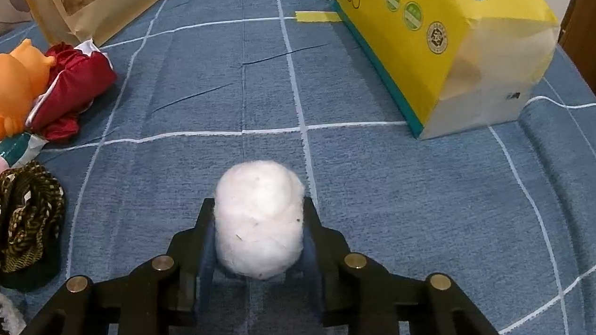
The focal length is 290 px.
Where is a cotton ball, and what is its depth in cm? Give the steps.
Location: (257, 196)
Edges: (215, 218), (302, 221)
Size in pixels = √((302 − 215)² + (221 − 218)²) = 87 px
Real size ≈ 3.2 cm
Depth = focal length × real size ÷ size in pixels = 290 × 3.2 ÷ 87 = 10.7 cm
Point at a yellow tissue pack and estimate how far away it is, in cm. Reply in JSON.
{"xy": [445, 13], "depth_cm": 10.2}
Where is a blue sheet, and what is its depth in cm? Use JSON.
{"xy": [174, 133], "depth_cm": 16.3}
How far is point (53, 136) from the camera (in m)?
0.156
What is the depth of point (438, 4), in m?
0.106
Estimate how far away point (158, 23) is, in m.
0.255
